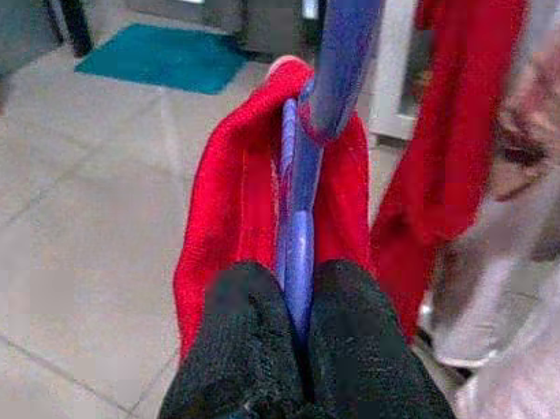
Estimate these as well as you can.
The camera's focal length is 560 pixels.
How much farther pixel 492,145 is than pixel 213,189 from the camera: 0.292 m.
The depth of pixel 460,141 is 0.426 m.
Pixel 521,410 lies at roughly 0.474 m from the camera.
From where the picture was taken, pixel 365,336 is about 0.072 m away.
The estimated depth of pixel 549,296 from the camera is 0.466 m.
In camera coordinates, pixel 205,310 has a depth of 0.077 m.
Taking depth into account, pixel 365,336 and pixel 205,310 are 0.022 m apart.
